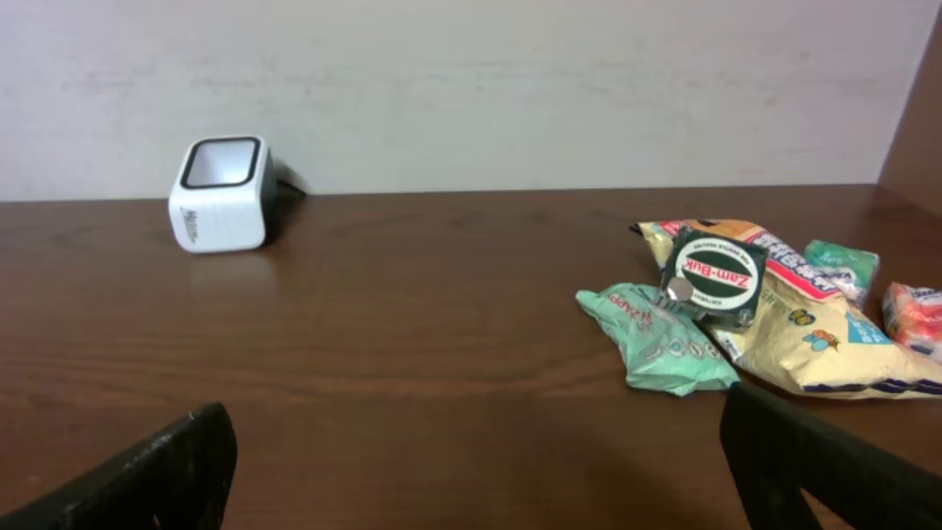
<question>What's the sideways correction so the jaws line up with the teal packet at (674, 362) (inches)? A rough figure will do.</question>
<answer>right: 5 in</answer>
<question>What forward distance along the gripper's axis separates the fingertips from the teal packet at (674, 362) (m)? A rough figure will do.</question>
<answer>0.18 m</answer>
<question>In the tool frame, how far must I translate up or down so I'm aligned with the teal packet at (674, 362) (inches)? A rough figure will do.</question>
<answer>down: 5 in</answer>
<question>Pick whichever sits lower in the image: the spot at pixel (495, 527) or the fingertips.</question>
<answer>the spot at pixel (495, 527)</answer>
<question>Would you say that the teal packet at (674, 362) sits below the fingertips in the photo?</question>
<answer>no</answer>
